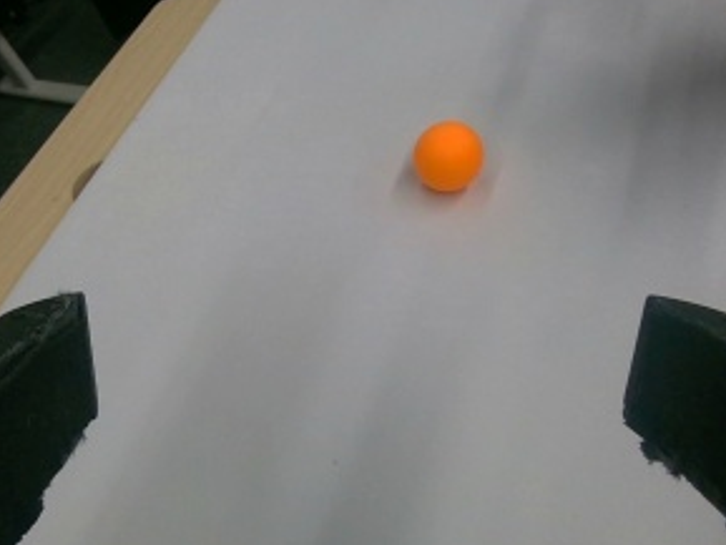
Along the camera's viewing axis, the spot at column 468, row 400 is 27 cm out.
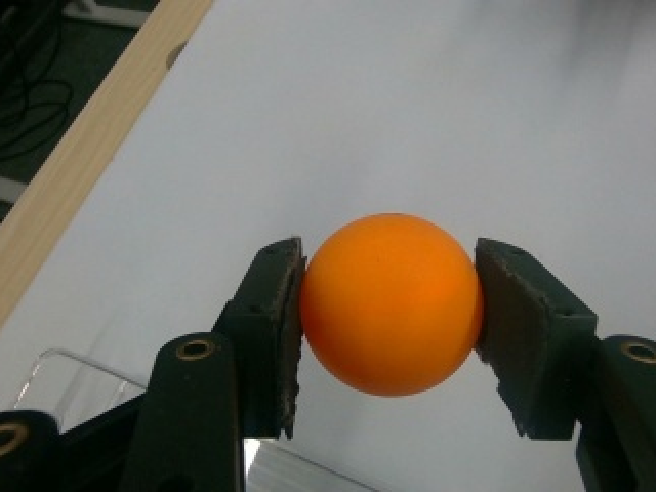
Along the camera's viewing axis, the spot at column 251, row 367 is 7 cm out.
